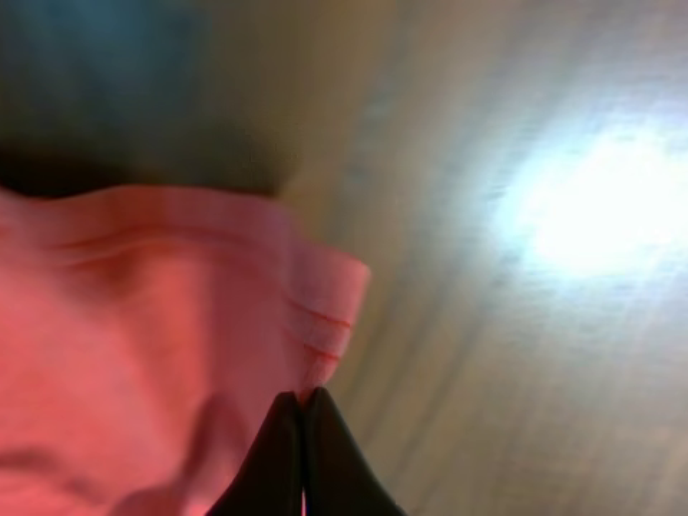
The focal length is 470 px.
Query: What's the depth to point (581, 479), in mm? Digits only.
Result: 175
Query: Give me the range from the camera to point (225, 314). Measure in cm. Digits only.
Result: 14.1
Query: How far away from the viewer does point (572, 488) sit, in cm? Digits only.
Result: 17.8
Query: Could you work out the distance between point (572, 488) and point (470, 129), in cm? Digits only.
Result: 14.1
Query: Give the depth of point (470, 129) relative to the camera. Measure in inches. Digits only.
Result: 4.6
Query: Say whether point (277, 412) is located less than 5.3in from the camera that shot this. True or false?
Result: True
